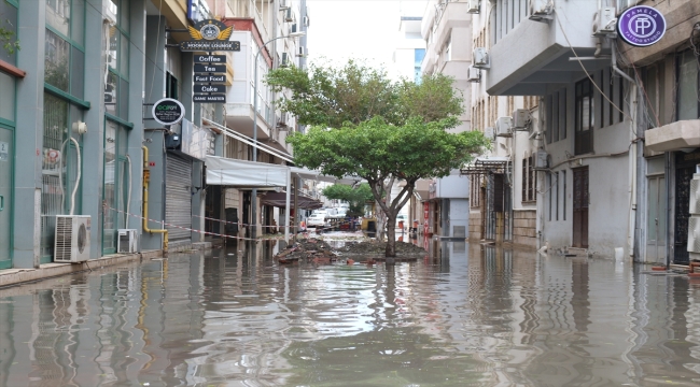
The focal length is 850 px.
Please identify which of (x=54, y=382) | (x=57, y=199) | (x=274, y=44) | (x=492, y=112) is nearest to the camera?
(x=54, y=382)

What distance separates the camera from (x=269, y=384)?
230 inches

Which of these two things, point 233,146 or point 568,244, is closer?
point 568,244

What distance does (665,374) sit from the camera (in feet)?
20.6

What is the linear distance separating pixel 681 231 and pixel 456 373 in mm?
16202

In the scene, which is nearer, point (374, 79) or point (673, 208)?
point (673, 208)

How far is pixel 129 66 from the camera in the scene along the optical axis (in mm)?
23047

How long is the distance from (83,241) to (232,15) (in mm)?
23101

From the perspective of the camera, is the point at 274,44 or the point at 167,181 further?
the point at 274,44

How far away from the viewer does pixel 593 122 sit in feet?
92.0

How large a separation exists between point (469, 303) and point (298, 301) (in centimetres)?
232

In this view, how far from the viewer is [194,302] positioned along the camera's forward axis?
449 inches

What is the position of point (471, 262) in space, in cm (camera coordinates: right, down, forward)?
(338, 194, 2378)

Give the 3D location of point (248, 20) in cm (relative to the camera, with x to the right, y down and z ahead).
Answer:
(-446, -757, 3734)

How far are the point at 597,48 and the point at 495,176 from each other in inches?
824

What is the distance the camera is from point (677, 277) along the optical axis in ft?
56.9

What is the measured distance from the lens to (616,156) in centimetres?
2545

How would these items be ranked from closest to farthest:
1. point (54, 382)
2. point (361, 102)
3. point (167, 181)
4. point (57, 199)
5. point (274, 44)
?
1. point (54, 382)
2. point (57, 199)
3. point (167, 181)
4. point (361, 102)
5. point (274, 44)

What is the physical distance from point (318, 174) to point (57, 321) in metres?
20.9

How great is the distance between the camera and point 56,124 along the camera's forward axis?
17.1 metres

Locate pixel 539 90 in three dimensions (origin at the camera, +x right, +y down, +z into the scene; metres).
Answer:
(7.26, -3.95, 32.75)

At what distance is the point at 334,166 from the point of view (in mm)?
26047

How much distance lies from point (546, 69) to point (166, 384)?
23051 millimetres
